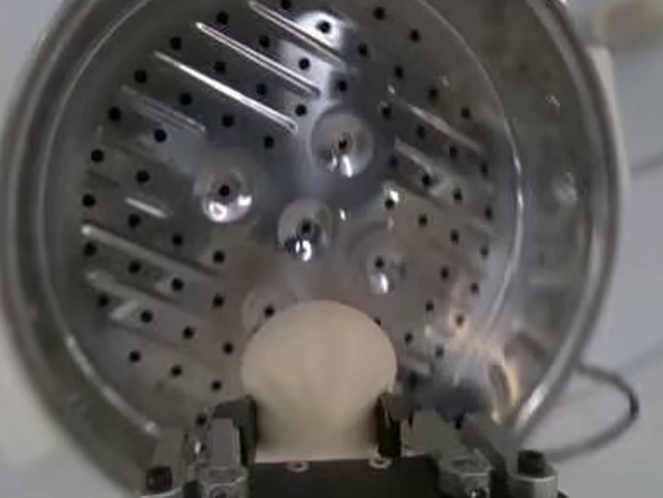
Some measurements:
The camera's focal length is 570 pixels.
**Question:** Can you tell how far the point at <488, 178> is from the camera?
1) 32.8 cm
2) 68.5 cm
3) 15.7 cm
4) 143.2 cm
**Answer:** 1

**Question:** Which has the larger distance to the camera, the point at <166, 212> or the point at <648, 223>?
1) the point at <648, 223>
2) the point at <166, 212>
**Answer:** 1

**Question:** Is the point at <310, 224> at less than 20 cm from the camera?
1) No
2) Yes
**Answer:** 1

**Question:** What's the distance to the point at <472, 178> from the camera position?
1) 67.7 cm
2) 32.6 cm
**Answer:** 2

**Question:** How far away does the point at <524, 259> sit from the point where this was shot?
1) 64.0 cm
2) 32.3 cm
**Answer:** 2

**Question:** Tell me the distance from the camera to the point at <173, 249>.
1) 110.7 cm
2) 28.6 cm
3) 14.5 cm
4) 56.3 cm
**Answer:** 2

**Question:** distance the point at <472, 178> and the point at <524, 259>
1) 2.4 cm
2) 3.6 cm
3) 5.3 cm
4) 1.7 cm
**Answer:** 3

